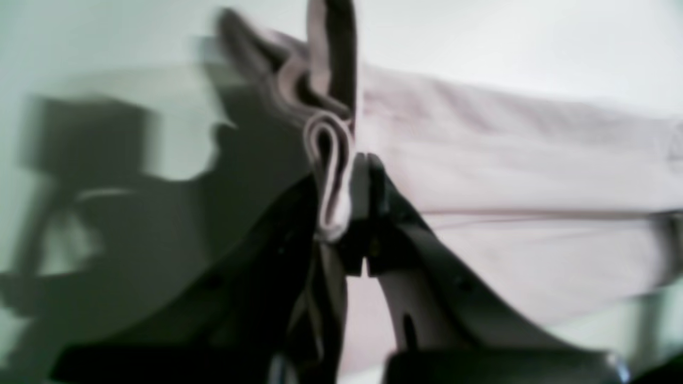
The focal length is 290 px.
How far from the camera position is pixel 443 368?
39 mm

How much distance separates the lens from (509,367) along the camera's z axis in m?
0.039

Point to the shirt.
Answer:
(507, 160)
